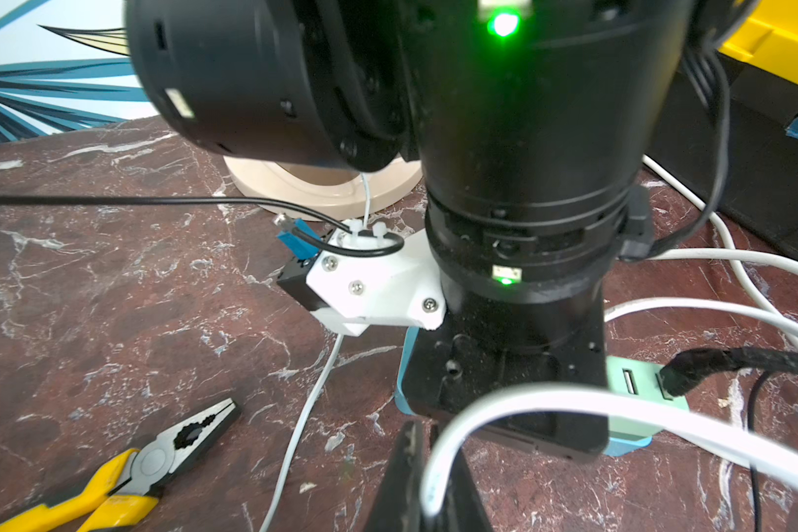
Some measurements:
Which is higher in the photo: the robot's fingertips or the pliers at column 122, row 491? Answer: the robot's fingertips
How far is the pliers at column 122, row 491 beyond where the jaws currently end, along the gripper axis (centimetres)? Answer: 3.8
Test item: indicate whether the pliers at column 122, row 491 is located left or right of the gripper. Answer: left
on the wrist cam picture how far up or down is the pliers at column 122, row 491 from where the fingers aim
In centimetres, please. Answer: down 9.8
